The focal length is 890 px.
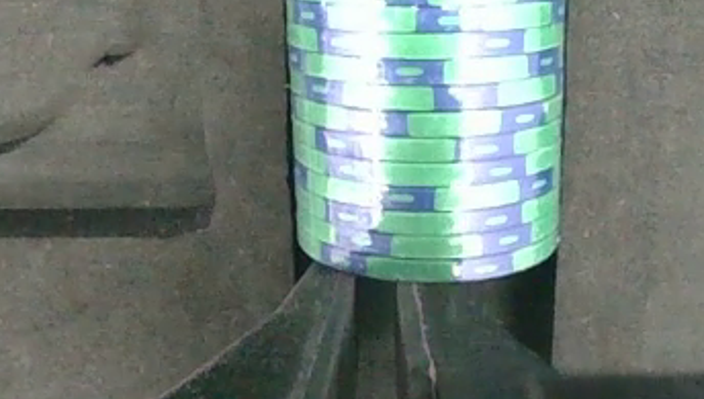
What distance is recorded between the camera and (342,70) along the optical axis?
0.381ft

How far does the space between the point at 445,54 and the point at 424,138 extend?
11 millimetres

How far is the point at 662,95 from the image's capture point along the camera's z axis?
15.1 centimetres

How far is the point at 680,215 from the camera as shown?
0.16 m

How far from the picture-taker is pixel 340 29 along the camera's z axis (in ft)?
0.38

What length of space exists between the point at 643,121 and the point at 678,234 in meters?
0.02

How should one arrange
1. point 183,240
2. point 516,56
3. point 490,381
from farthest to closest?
point 183,240
point 516,56
point 490,381

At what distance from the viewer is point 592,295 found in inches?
5.49

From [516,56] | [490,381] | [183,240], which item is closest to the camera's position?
[490,381]

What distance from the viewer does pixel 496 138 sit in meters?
0.12

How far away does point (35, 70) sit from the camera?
0.15 meters

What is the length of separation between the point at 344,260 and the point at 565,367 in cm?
4.4

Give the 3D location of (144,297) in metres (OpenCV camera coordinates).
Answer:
(-0.033, 0.015, 0.144)

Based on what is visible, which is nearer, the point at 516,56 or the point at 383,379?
the point at 516,56

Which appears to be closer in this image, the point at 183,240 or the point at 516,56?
the point at 516,56

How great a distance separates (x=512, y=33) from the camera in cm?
11.3

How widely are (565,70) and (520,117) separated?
1.6 centimetres

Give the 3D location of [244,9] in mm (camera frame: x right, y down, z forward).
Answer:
(-15, -27, 127)

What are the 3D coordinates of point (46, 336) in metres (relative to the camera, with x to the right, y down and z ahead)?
(-0.049, 0.022, 0.147)

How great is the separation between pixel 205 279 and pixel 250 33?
0.04 m

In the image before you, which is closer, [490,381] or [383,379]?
[490,381]

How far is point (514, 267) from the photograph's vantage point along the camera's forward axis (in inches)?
4.92
